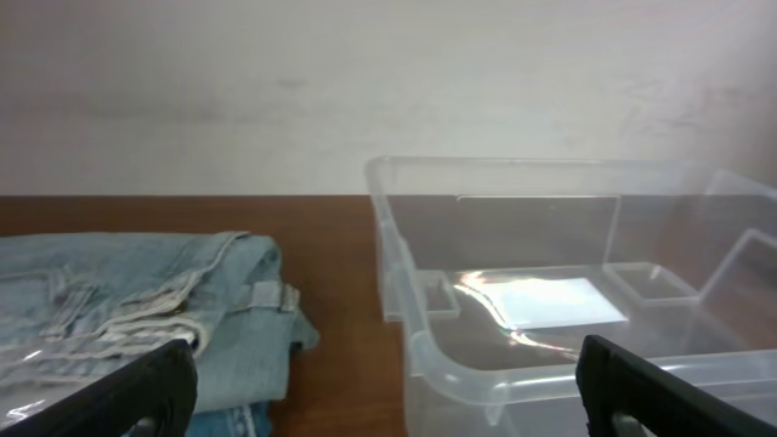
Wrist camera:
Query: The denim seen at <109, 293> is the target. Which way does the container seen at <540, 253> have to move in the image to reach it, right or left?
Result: left
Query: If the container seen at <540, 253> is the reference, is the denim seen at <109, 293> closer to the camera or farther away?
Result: closer
